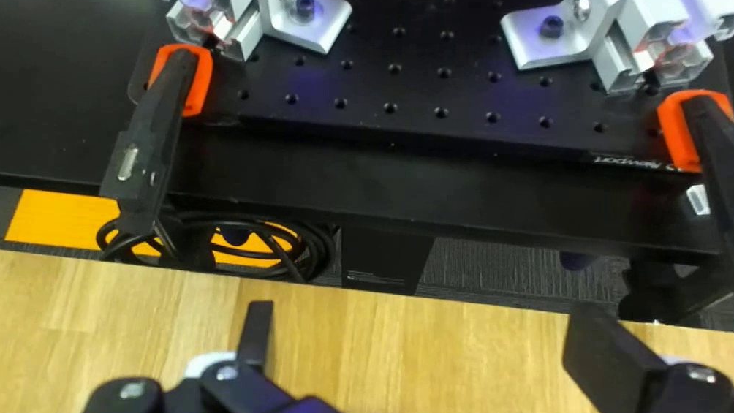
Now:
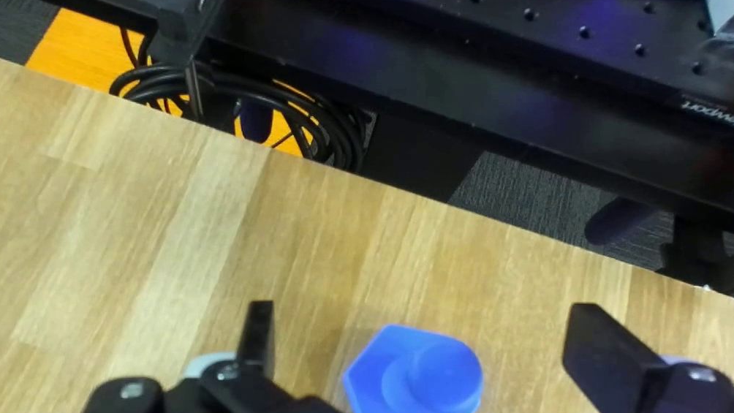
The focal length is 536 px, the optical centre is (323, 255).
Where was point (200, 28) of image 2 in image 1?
[156, 198]
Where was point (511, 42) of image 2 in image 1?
[429, 140]
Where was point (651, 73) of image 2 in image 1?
[558, 141]
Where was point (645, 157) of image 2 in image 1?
[572, 215]
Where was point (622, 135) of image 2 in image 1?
[547, 199]
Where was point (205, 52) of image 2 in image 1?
[167, 205]
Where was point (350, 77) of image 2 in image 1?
[296, 201]
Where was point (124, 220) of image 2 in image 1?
[124, 373]
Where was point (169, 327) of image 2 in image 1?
out of view
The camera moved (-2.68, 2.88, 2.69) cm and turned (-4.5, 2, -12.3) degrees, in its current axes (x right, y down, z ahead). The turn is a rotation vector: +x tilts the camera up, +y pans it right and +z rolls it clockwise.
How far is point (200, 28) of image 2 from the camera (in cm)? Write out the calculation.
Same point in image 1: (156, 198)
Lens distortion: small
Without the rotation = (156, 198) rotated by (4.5, -2, 12.3) degrees = (154, 117)
Disparity in y = 117 − 28 = 89 px
Pixels from centre = 117 − 255 = -138 px
Depth = (focal length × move down − pixels from centre × move ahead) / disparity = (536 × 2.88 − (-138) × 2.69) / 89 = (1543.68 − (-371.22)) / 89 = 1914.9 / 89 = 21.5 cm
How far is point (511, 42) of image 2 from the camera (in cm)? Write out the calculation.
Same point in image 1: (429, 140)
Lens distortion: small
Without the rotation = (429, 140) rotated by (4.5, -2, 12.3) degrees = (438, 120)
Disparity in y = 120 − 42 = 78 px
Pixels from centre = 120 − 255 = -135 px
Depth = (focal length × move down − pixels from centre × move ahead) / disparity = (536 × 2.88 − (-135) × 2.69) / 78 = (1543.68 − (-363.15)) / 78 = 1906.83 / 78 = 24.4 cm
